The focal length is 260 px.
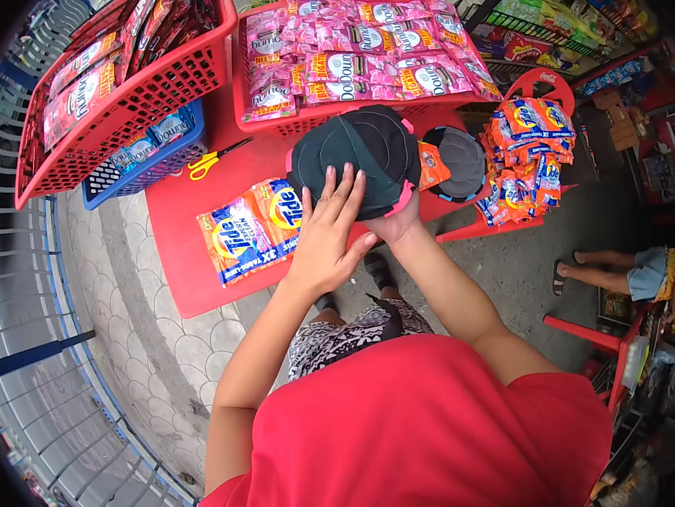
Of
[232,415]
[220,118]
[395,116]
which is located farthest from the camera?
[220,118]

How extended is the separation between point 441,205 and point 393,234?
26.4 cm

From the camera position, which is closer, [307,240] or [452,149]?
[307,240]

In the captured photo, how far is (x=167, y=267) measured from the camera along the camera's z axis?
463 mm

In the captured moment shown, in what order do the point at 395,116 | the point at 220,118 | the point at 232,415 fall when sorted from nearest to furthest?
the point at 232,415 < the point at 395,116 < the point at 220,118

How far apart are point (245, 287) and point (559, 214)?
1.883m

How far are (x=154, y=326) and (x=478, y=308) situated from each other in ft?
5.076

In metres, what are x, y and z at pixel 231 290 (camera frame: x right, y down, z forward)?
(-0.204, 0.070, 0.465)

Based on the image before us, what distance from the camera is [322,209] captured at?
0.292 meters

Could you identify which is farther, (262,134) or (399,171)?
(262,134)

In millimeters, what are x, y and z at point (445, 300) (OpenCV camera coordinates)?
(134, 59, 301)

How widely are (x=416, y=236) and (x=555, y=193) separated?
27.41 inches

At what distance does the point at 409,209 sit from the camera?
292 mm

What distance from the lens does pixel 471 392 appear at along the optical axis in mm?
141

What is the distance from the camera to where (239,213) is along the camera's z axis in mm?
462

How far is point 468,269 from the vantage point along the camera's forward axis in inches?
48.70

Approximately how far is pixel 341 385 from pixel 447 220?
1232 mm

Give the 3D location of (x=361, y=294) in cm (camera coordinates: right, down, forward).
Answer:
(11.4, 19.6, 122.4)

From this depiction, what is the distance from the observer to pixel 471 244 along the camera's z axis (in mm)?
1228

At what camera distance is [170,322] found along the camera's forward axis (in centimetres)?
116.1

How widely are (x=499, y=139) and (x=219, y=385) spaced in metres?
0.908

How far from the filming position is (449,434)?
121mm
